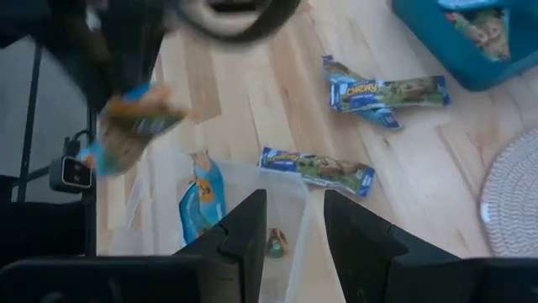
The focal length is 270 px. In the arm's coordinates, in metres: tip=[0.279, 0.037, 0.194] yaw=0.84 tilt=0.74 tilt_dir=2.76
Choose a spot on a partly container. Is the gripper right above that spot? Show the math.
Partly container: pixel (150, 234)
Going straight down, the gripper lands at: (337, 229)
Gap right in the image: about -0.250 m
Gap up in the image: about -0.004 m
Image right, in the arm's axes = (cos(yaw), sin(yaw)) = (cos(0.84), sin(0.84)) = (0.667, 0.745)
Image up, in the arm's axes = (-sin(yaw), cos(yaw)) = (-0.745, 0.667)
Move = gap right * image right + gap up * image up = -0.250 * (0.667, 0.745) + (-0.004) * (-0.745, 0.667) = (-0.164, -0.189) m
Goal = tip + move = (0.279, 0.037) + (-0.164, -0.189) = (0.115, -0.152) m
Distance to move = sqrt((-0.164)^2 + (-0.189)^2) = 0.250 m
Lined up (within 0.02 m)? 0.250 >= 0.02, so no
